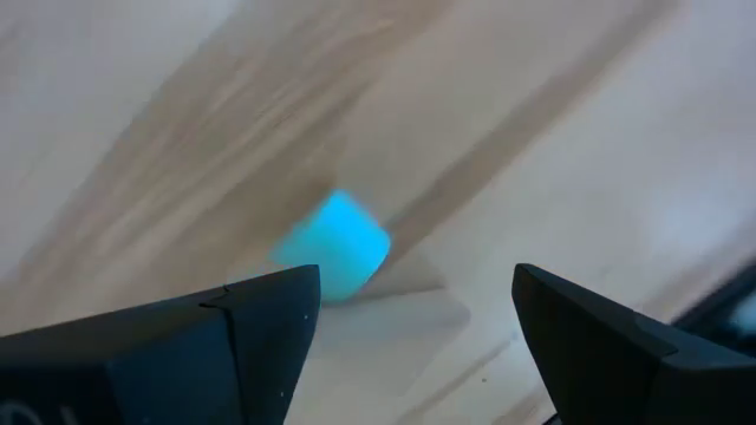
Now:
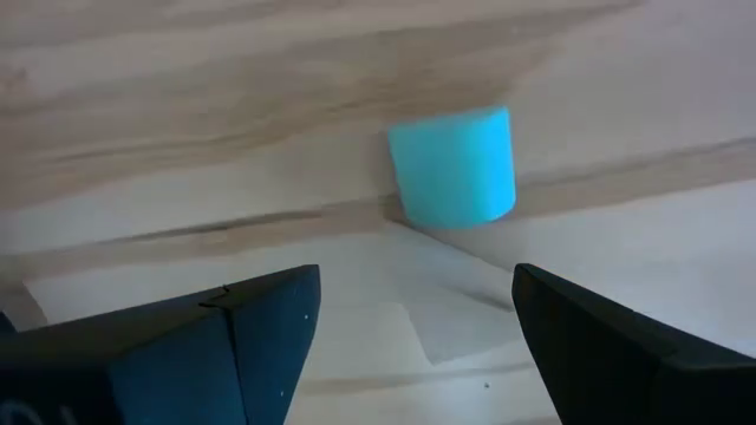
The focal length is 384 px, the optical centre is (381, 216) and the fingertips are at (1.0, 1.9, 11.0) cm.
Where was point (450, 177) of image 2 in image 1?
[325, 260]
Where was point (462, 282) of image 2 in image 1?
[389, 322]
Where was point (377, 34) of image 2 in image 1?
[233, 190]
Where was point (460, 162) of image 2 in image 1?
[323, 247]
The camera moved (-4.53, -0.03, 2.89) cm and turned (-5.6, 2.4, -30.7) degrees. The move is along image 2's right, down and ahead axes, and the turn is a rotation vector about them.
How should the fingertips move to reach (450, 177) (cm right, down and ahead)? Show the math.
Match in image 1: (325, 260)
Lens distortion: small
Without the rotation = (325, 260) rotated by (5.6, -2.4, 30.7) degrees = (304, 185)
Disparity in x = 304 - 450 = -146 px
Pixels from centre = 304 - 381 = -77 px
Depth = (focal length × move right - pixels from centre × move ahead) / disparity = (384 × (-4.53) - (-77) × 2.89) / (-146) = (-1739.52 - (-222.53)) / (-146) = -1516.99 / (-146) = 10.4 cm
Right of the camera = (x - centre x) × depth / focal length = (450 - 381) × 10.4 / 384 = 1.9 cm
Down from the camera = (y - centre y) × depth / focal length = (177 - 216) × 10.4 / 384 = -1.1 cm
Offset = (right, down, depth) - fingertips = (1.9, -1.1, 10.4) - (1.0, 1.9, 11.0) = (0.9, -3.0, -0.6) cm
Between the fingers? no
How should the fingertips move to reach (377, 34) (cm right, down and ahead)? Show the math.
Match in image 1: (233, 190)
Lens distortion: small
Without the rotation = (233, 190) rotated by (5.6, -2.4, 30.7) degrees = (257, 74)
Disparity in x = 257 - 377 = -120 px
Pixels from centre = 257 - 381 = -124 px
Depth = (focal length × move right - pixels from centre × move ahead) / disparity = (384 × (-4.53) - (-124) × 2.89) / (-120) = (-1739.52 - (-358.36)) / (-120) = -1381.16 / (-120) = 11.5 cm
Right of the camera = (x - centre x) × depth / focal length = (377 - 381) × 11.5 / 384 = -0.1 cm
Down from the camera = (y - centre y) × depth / focal length = (34 - 216) × 11.5 / 384 = -5.5 cm
Offset = (right, down, depth) - fingertips = (-0.1, -5.5, 11.5) - (1.0, 1.9, 11.0) = (-1.1, -7.4, 0.5) cm
Between the fingers? no
